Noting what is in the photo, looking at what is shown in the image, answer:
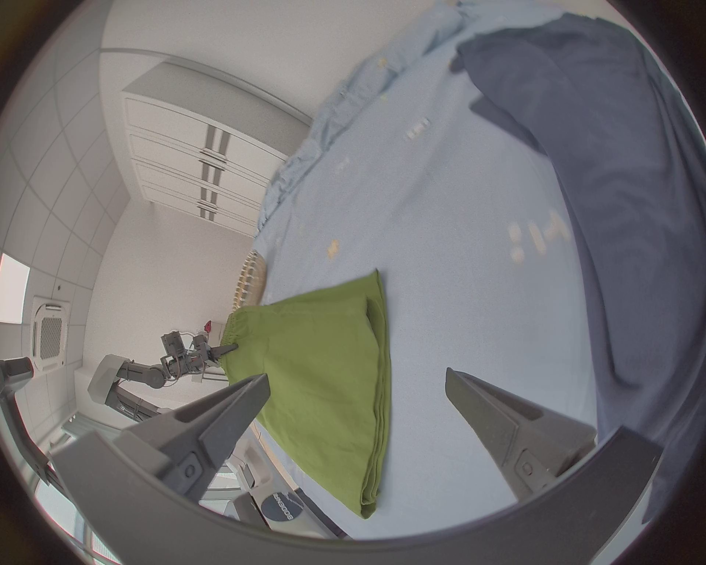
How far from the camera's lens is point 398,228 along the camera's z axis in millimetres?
227

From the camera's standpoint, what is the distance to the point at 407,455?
0.443 feet

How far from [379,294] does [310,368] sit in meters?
0.153

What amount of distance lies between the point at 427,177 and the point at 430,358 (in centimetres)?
20.5

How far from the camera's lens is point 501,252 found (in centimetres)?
12.9

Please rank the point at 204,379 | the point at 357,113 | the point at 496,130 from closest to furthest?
the point at 496,130
the point at 357,113
the point at 204,379

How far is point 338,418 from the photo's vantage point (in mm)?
200

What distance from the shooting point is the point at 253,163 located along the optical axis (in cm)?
125.8

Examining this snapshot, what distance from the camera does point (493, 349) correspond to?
117 millimetres

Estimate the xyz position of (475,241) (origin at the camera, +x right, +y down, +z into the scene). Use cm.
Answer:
(10.9, -3.7, 14.8)

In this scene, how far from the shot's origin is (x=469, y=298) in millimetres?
142

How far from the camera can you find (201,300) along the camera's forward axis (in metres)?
2.816

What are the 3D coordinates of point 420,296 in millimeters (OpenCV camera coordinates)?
(67, 13, 180)

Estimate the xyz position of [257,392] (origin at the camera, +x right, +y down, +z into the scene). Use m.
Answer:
(-0.045, 0.052, 0.077)

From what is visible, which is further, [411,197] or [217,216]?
[217,216]

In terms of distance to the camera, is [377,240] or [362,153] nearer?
[377,240]

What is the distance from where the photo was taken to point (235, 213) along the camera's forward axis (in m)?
1.938

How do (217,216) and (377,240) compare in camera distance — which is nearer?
(377,240)

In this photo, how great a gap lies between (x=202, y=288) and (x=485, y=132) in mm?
3887

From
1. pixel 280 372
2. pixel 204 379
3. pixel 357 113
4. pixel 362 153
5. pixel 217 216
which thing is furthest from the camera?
pixel 204 379

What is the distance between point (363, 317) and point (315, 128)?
791 mm

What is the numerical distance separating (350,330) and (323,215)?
292 mm

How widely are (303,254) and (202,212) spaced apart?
2389mm
